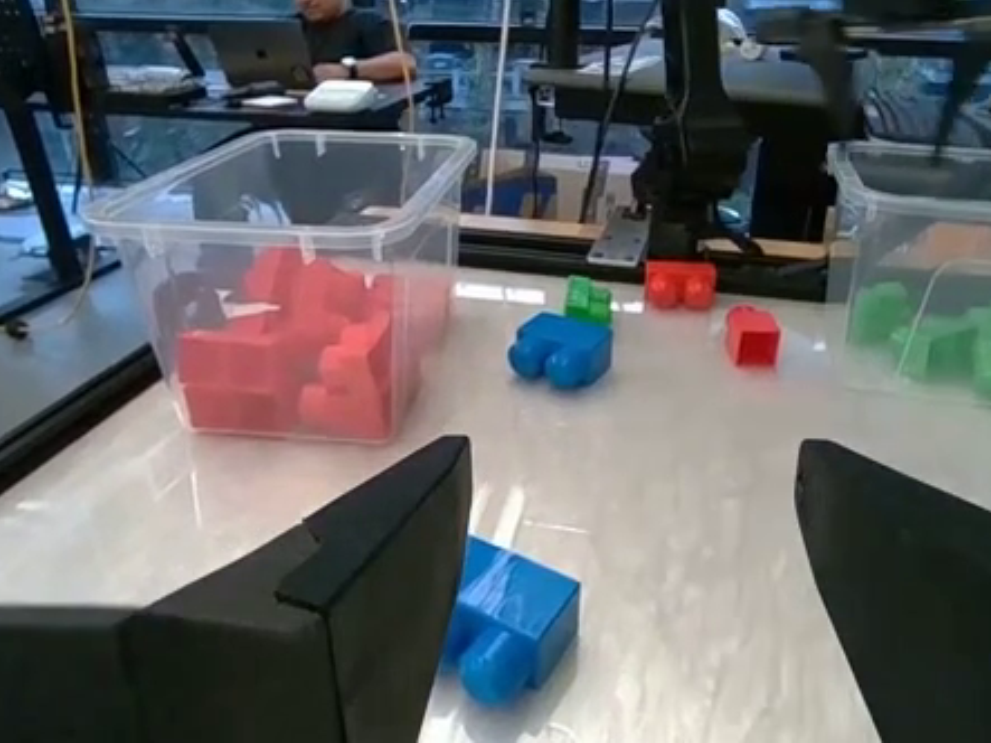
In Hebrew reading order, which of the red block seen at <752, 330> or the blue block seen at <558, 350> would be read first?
the red block
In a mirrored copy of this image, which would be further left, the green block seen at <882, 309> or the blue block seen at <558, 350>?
the green block
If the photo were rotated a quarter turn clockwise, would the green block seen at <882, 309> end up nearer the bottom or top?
bottom
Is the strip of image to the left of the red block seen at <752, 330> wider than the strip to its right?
yes
